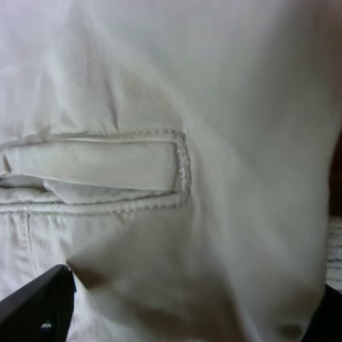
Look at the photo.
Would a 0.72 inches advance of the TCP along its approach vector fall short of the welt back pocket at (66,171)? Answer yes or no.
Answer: Yes
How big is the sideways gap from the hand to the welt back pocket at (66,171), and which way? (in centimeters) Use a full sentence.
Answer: The lateral offset of the welt back pocket at (66,171) from the gripper fingertips is 4 centimeters to the left.
